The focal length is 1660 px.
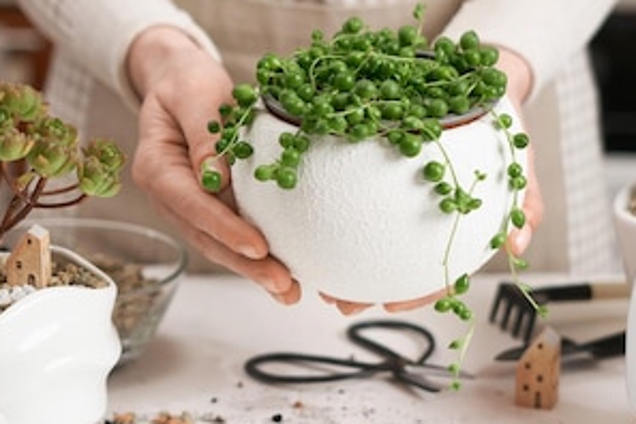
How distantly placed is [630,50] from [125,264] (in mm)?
1463

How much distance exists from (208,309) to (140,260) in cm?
9

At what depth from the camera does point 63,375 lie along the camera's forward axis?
43.4 inches

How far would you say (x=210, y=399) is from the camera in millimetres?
1255

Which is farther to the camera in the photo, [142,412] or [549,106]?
[549,106]

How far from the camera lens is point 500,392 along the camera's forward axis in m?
1.27

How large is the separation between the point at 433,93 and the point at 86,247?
0.43 metres

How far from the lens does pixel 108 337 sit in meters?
1.14

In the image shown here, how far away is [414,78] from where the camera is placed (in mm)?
1055

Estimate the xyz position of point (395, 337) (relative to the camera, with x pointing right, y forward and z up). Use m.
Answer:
(0.06, 1.37, -0.10)

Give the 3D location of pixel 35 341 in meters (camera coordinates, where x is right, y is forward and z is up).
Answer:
(-0.18, 1.08, -0.08)

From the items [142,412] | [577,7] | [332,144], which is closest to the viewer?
[332,144]

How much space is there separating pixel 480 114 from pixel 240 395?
0.33 meters

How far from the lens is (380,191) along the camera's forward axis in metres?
1.04

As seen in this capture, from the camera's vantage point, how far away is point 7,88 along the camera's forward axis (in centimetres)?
107

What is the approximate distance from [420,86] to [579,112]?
675 mm

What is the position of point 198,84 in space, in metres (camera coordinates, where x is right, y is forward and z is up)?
(-0.09, 1.23, 0.09)

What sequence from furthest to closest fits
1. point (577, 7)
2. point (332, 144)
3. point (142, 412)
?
1. point (577, 7)
2. point (142, 412)
3. point (332, 144)

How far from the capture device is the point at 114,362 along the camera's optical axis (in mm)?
1152

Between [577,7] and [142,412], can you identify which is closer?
[142,412]

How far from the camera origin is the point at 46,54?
8.60 feet

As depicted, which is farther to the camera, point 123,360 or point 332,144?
point 123,360

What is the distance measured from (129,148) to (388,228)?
0.64 meters
